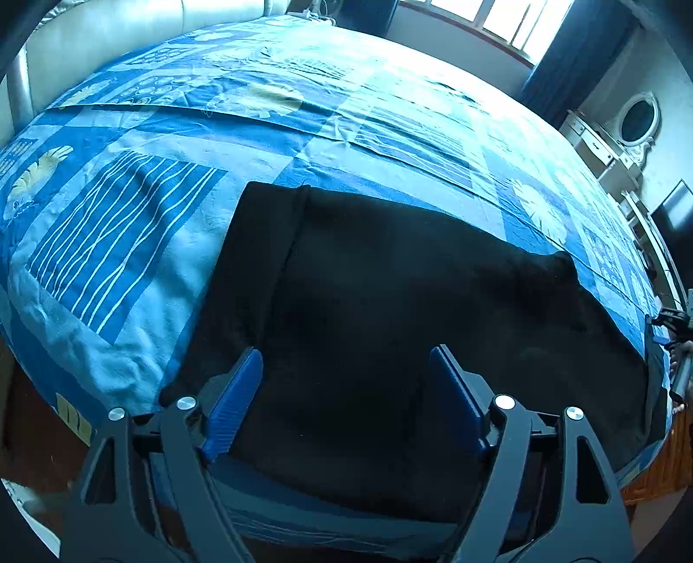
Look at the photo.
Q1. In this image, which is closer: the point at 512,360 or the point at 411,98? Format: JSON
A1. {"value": "point at 512,360"}

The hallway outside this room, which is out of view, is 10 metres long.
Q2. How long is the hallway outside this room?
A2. The hallway is 10 metres long.

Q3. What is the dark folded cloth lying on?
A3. The patterned bed sheet.

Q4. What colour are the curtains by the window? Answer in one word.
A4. Blue

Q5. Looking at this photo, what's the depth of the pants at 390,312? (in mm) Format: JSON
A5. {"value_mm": 140}

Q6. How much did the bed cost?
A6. Can't tell from the photo.

